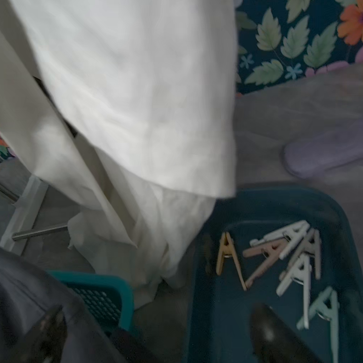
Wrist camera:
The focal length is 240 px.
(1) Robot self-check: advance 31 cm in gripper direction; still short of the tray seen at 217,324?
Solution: No
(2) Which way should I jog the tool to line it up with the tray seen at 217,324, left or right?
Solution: Right
